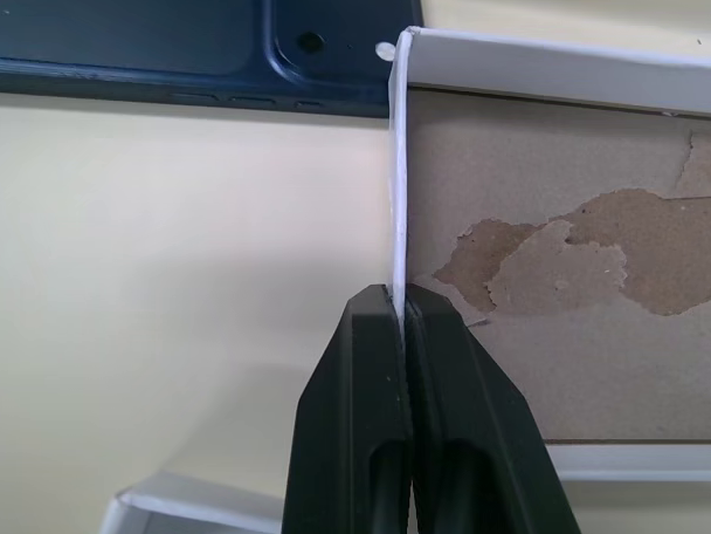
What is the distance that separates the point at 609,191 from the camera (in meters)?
0.122

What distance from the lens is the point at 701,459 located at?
10.7 cm

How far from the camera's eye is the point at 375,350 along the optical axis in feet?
0.229

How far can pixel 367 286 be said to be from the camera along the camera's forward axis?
10.1 cm

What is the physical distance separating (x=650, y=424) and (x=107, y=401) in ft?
0.408

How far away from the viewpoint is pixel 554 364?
110 mm

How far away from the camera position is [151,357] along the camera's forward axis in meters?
0.095

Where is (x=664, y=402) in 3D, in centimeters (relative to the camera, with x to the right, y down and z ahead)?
(7.6, 3.3, 11.3)

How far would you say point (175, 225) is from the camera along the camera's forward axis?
4.11 inches

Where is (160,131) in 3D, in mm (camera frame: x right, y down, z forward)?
(-47, -33, 111)

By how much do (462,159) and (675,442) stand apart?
8.7 cm

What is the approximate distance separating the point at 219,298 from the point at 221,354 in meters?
0.012

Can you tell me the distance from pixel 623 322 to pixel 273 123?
0.331 feet

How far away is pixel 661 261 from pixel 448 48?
0.077 metres

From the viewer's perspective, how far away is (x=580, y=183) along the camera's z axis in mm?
121

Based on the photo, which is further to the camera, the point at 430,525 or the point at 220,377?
the point at 220,377

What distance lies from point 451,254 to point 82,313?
8.2cm

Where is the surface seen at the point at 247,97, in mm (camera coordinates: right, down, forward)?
(-28, -43, 117)

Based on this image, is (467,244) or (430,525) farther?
(467,244)

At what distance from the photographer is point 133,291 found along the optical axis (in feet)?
0.323
